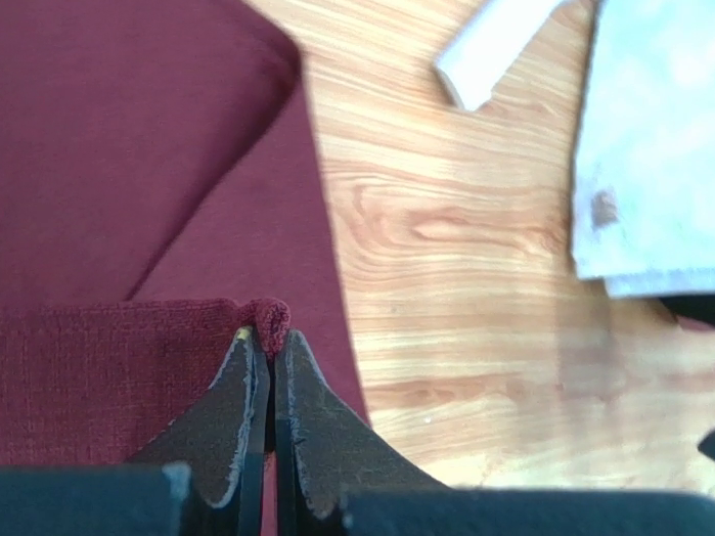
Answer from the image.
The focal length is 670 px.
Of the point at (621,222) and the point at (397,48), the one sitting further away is the point at (621,222).
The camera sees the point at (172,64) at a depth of 28.0 centimeters.
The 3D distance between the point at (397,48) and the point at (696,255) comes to 21.0 centimeters.
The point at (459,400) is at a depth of 39.3 centimeters.
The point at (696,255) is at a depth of 40.9 centimeters.
